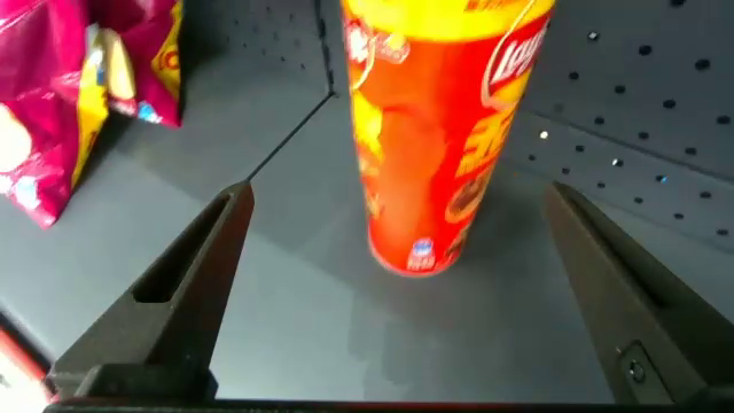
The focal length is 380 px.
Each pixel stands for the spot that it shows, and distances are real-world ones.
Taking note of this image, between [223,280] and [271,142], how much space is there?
23.8 cm

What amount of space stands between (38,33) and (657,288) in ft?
1.193

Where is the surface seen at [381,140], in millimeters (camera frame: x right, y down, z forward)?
(6, -27, 147)

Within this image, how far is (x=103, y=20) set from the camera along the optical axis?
273 mm

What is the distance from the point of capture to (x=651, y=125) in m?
0.216

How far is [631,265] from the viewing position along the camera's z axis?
3.32 inches

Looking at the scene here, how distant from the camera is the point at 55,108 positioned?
0.929ft

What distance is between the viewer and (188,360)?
0.257 ft

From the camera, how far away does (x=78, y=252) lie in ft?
0.878

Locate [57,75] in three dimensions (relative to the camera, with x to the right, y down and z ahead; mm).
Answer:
(-229, -101, 278)

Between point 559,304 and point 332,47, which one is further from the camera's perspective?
point 332,47

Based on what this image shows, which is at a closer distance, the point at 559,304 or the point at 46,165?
the point at 559,304

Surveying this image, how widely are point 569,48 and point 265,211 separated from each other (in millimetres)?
223

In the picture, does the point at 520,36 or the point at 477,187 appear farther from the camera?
the point at 477,187

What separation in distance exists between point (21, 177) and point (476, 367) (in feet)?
1.112

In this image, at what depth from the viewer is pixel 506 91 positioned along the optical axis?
123 millimetres

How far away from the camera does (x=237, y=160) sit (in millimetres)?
309
